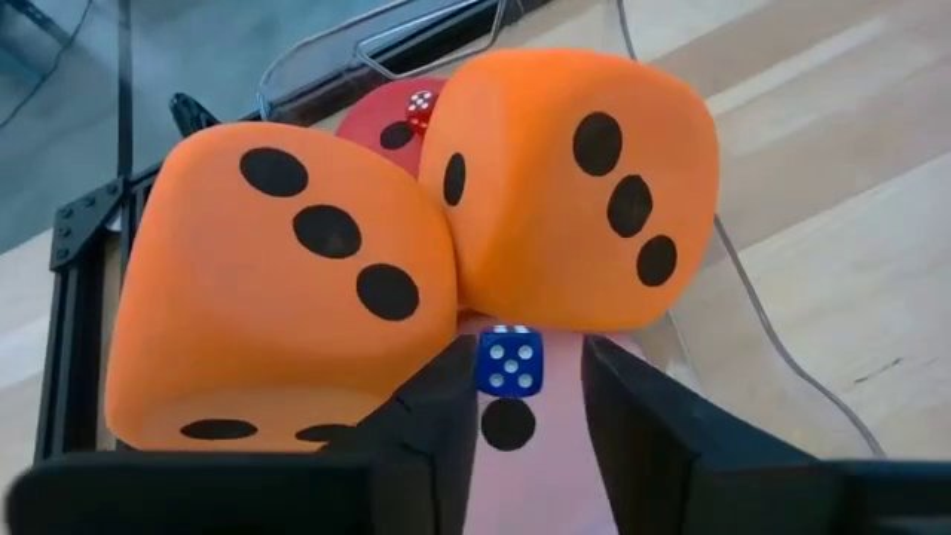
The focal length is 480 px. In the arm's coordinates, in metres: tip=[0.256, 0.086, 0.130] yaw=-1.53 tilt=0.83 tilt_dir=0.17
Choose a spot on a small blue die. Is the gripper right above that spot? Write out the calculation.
Small blue die: at (511, 361)
Going straight down, the gripper lands at: (524, 355)
Error right in the image ≈ -0.002 m
Error up in the image ≈ -0.003 m
Image right, in the arm's axes = (cos(yaw), sin(yaw)) = (cos(-1.53), sin(-1.53)) = (0.041, -0.999)
Image up, in the arm's axes = (-sin(yaw), cos(yaw)) = (0.999, 0.041)
Move = error right × image right + error up × image up = -0.002 × (0.041, -0.999) + (-0.003) × (0.999, 0.041) = (-0.003, 0.002) m
New position = tip + move = (0.256, 0.086) + (-0.003, 0.002) = (0.253, 0.088) m
Distance to move = √((-0.003)² + 0.002²) = 0.004 m
Lined up (within 0.02 m)? 0.004 < 0.02, so yes
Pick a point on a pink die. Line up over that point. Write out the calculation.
Pink die: at (543, 461)
Going straight down, the gripper lands at: (524, 355)
Error right in the image ≈ 0.002 m
Error up in the image ≈ -0.018 m
Image right, in the arm's axes = (cos(yaw), sin(yaw)) = (cos(-1.53), sin(-1.53)) = (0.041, -0.999)
Image up, in the arm's axes = (-sin(yaw), cos(yaw)) = (0.999, 0.041)
Move = error right × image right + error up × image up = 0.002 × (0.041, -0.999) + (-0.018) × (0.999, 0.041) = (-0.018, -0.003) m
New position = tip + move = (0.256, 0.086) + (-0.018, -0.003) = (0.238, 0.083) m
Distance to move = √((-0.018)² + (-0.003)²) = 0.018 m
Already lined up (within 0.02 m)? 0.018 < 0.02, so yes
